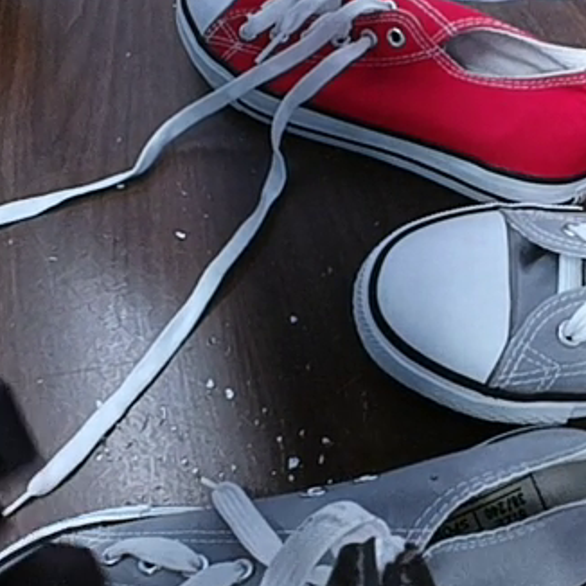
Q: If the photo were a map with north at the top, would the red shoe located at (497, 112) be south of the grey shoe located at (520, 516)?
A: no
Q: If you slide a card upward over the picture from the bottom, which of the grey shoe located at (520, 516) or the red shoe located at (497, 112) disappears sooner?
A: the grey shoe
